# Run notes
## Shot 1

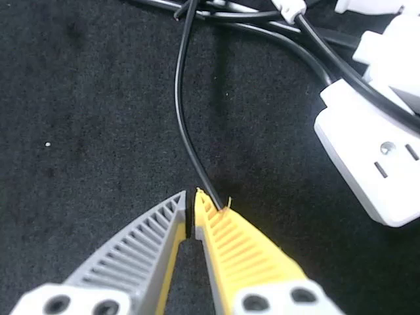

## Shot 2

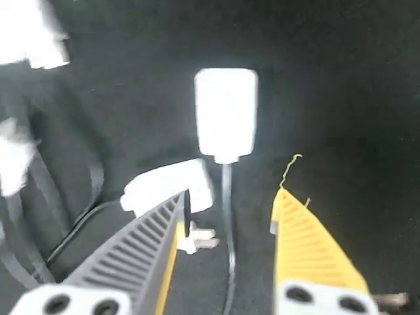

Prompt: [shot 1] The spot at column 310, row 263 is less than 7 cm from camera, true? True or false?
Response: false

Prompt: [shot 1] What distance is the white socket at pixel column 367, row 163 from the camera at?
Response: 11.0 cm

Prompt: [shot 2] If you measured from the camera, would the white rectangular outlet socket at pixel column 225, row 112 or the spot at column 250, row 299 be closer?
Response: the white rectangular outlet socket at pixel column 225, row 112

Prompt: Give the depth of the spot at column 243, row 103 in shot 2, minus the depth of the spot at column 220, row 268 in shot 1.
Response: 8.7 cm

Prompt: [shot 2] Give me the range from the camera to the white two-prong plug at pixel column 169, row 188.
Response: 19.5 cm

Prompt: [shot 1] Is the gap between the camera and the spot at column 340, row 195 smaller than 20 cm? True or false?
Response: true

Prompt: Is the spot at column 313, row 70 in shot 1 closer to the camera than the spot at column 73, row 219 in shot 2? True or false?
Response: true

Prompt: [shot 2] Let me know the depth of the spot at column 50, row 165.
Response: 22.0 cm

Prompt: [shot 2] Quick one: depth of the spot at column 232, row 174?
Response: 20.7 cm

